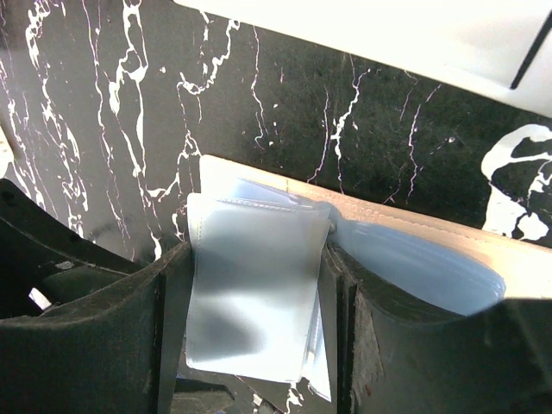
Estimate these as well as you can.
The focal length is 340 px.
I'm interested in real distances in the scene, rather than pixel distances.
line length pixel (364,255) to pixel (360,134):
4.8 cm
pixel (282,61) observed depth:
13.3 cm
depth at pixel (166,97):
18.3 cm
pixel (364,255) depth estimate:
13.7 cm
distance camera to pixel (448,36):
6.7 cm
farther one between pixel (360,134) and pixel (138,399):
pixel (360,134)
